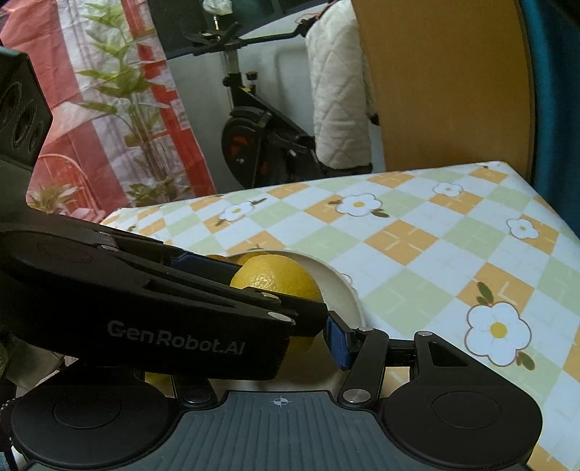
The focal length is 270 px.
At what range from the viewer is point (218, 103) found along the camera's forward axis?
139.3 cm

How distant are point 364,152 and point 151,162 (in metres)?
0.818

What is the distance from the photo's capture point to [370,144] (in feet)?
2.280

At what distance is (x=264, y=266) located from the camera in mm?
140

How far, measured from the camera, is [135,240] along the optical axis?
128 millimetres

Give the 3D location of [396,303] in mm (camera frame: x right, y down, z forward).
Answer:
(90, 38, 192)

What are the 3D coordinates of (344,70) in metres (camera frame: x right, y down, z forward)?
(0.160, -0.449, 0.536)

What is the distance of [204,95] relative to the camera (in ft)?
4.364

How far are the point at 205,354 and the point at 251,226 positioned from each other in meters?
0.292

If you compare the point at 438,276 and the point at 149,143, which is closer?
the point at 438,276

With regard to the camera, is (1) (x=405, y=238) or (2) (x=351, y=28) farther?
(2) (x=351, y=28)

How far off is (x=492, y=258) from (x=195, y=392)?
25.0 cm

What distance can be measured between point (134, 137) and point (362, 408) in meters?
1.141

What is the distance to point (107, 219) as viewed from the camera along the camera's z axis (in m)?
0.613

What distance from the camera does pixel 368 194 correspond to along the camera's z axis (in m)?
0.332

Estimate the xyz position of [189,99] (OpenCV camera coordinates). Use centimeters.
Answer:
(-50.3, -87.7, 129.3)

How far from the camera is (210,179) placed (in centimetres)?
118.5

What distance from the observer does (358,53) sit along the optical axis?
0.507m

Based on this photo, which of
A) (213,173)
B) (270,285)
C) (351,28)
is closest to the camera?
(270,285)

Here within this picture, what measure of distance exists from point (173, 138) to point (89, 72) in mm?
487

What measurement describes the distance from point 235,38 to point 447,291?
127.5 centimetres

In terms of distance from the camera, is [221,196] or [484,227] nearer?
[484,227]

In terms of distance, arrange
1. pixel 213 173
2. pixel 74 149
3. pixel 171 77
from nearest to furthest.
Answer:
pixel 74 149 < pixel 171 77 < pixel 213 173
